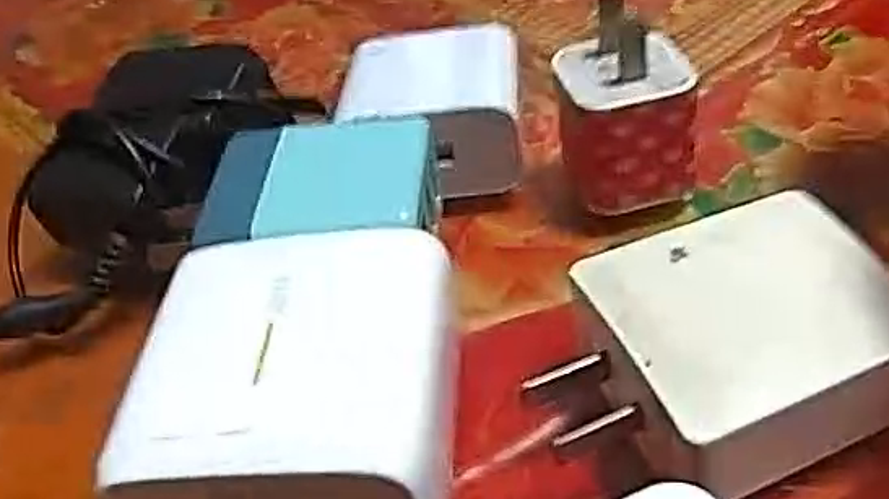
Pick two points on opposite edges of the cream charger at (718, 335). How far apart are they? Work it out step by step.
Physical size ≈ 4.8 cm
Edges: (667, 230), (787, 475)
Size in the image = sqrt((787 - 667)^2 + (475 - 230)^2) = 273 px
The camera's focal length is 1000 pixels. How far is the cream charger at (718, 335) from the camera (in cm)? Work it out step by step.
Distance from the camera = focal length * physical size / size in the image = 1000 * 4.8 / 273 = 17.6 cm
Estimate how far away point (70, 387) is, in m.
0.20
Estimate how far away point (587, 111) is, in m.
0.20
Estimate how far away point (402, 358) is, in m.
0.15
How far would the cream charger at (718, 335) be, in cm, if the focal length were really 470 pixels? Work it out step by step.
Distance from the camera = focal length * physical size / size in the image = 470 * 4.8 / 273 = 8.3 cm
